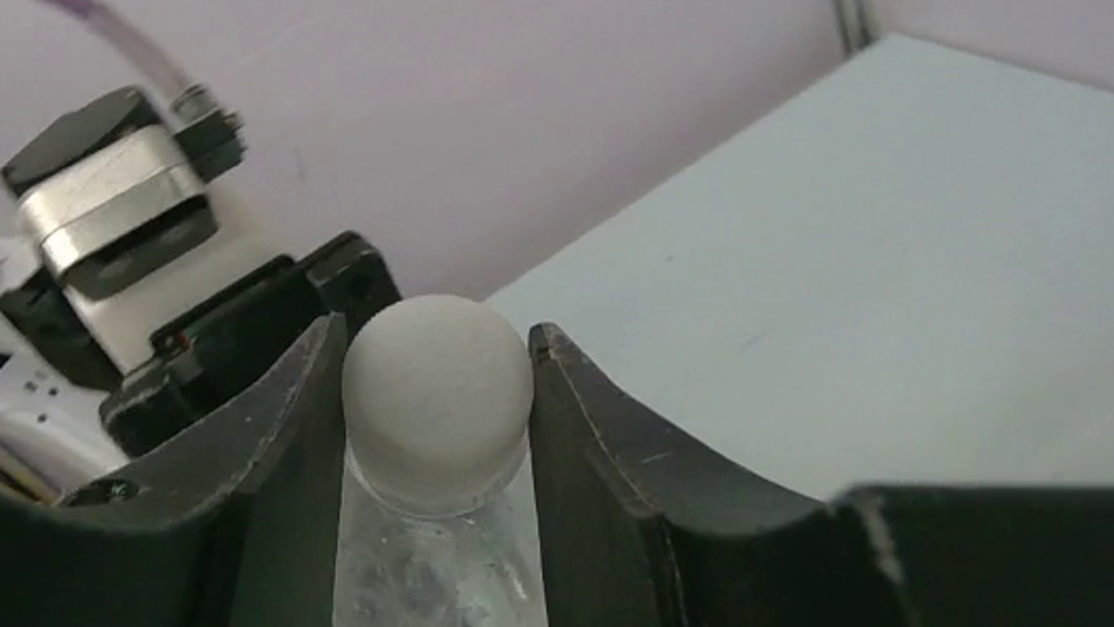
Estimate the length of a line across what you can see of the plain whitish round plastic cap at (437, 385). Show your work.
Actual size ≈ 3.5 cm
Edges: (437, 296), (437, 514)
Size in the image = 514 − 296 = 218 px
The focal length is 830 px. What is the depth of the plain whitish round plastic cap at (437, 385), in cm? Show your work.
Distance = focal length × actual size / size in the image = 830 × 3.5 / 218 = 13.3 cm
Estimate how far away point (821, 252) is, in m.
0.717
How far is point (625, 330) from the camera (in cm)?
75.3
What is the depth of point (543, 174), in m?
0.906
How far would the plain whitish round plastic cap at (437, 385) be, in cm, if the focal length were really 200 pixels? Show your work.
Distance = focal length × actual size / size in the image = 200 × 3.5 / 218 = 3.2 cm
